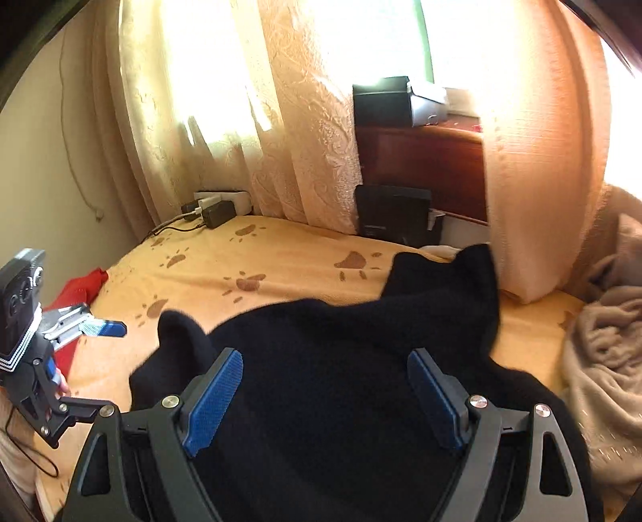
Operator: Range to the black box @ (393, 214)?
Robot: Roughly 12.0 in.
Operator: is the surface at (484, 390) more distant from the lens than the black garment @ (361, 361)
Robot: nope
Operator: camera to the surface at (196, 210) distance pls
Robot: Close to 19.3 in.
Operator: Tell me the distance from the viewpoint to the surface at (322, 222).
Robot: About 14.5 in.
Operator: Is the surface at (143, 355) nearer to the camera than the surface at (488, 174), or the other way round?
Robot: That's the surface at (488, 174).
